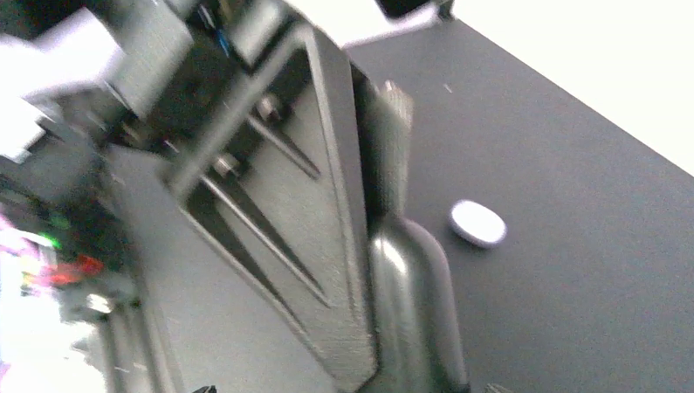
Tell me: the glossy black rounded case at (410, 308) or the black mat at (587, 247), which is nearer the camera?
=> The glossy black rounded case.
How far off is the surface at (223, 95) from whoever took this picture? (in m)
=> Approx. 0.104 m.
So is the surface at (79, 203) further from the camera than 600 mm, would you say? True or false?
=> False.
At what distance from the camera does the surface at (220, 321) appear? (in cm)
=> Approx. 37.4 cm.
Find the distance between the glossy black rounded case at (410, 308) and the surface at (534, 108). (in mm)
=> Approx. 634 mm.
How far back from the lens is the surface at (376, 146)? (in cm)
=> Approx. 12.9 cm.
